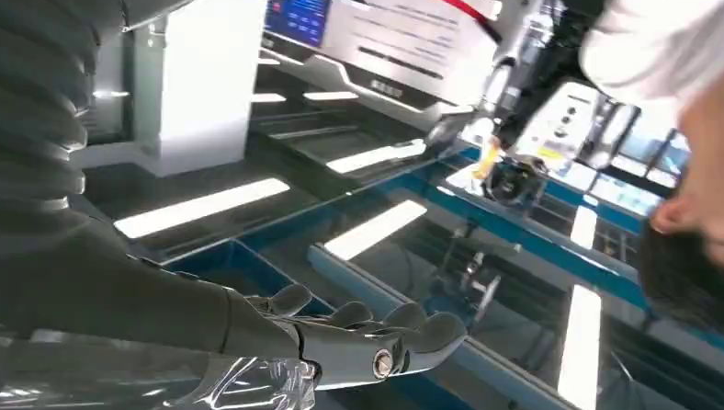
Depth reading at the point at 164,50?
294 cm.
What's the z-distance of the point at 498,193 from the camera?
202 cm.
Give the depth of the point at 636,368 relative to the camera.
307 cm.
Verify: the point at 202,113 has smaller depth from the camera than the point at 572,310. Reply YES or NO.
NO.
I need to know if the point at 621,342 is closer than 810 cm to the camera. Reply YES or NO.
YES.
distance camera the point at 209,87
342 cm.
